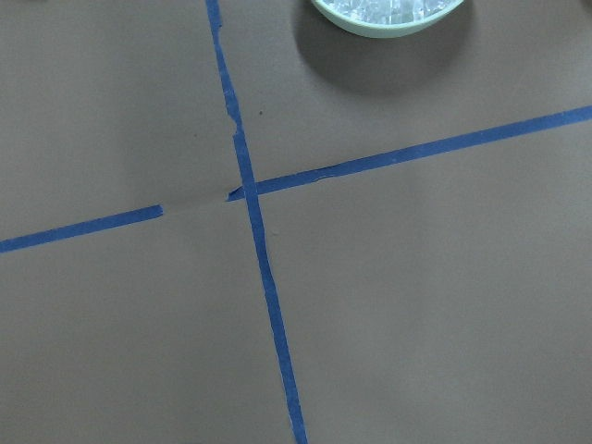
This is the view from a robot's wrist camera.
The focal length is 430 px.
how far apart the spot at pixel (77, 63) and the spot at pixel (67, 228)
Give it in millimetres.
The spot at pixel (67, 228) lies at a distance from the spot at pixel (77, 63) of about 135 mm.
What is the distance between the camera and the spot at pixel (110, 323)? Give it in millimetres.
Measured from the camera, the spot at pixel (110, 323) is 341 mm away.
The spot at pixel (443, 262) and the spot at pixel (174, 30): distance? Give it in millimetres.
Going straight from the spot at pixel (443, 262) to the spot at pixel (174, 30) covers 278 mm.
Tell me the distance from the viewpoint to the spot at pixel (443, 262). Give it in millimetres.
From the viewpoint of this photo, the spot at pixel (443, 262) is 322 mm away.
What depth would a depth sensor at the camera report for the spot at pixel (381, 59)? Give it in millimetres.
The camera sees the spot at pixel (381, 59) at a depth of 328 mm.
